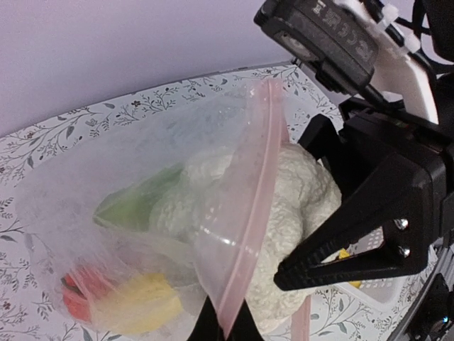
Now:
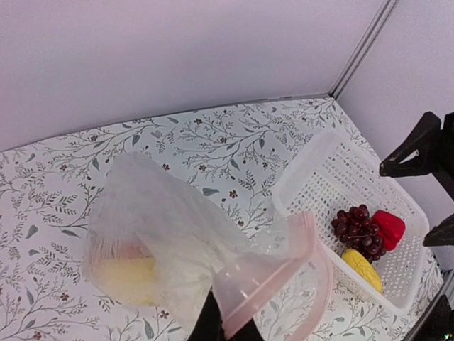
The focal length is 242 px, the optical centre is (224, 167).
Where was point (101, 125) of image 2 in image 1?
[37, 121]
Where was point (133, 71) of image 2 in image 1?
[58, 58]
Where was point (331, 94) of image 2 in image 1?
[294, 62]
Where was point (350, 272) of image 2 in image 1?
hidden
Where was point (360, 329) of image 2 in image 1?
[340, 325]
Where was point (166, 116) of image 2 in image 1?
[103, 102]
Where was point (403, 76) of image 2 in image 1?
hidden
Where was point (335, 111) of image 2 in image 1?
[298, 78]
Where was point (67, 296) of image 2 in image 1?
[8, 305]
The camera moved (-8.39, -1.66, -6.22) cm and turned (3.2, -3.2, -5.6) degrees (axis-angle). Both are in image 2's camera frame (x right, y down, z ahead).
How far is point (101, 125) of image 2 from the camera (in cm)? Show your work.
In image 1: (37, 121)
Lens distortion: too large to triangulate
Estimated depth ≈ 49.1 cm
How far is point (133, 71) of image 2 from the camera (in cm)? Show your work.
In image 1: (58, 58)
Lens distortion: too large to triangulate
Estimated depth ≈ 42.5 cm
